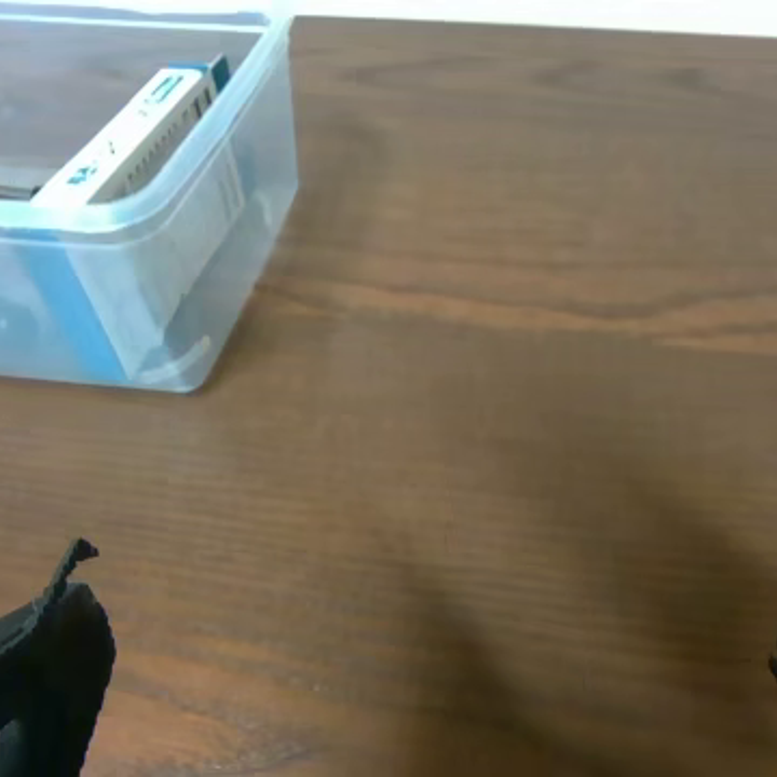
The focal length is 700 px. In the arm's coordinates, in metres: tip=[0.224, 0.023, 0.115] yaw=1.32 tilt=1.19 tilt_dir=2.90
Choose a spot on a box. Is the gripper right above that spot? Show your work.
Box: at (29, 290)
Spot straight below the gripper: below the image
Gap right in the image ≈ -0.151 m
Gap up in the image ≈ 0.158 m
Image right, in the arm's axes = (cos(yaw), sin(yaw)) = (cos(1.32), sin(1.32)) = (0.248, 0.969)
Image up, in the arm's axes = (-sin(yaw), cos(yaw)) = (-0.969, 0.248)
Move = gap right × image right + gap up × image up = -0.151 × (0.248, 0.969) + 0.158 × (-0.969, 0.248) = (-0.191, -0.107) m
New position = tip + move = (0.224, 0.023) + (-0.191, -0.107) = (0.033, -0.084) m
Distance to move = √((-0.191)² + (-0.107)²) = 0.219 m
Lined up (within 0.02 m)? 0.219 ≥ 0.02, so no
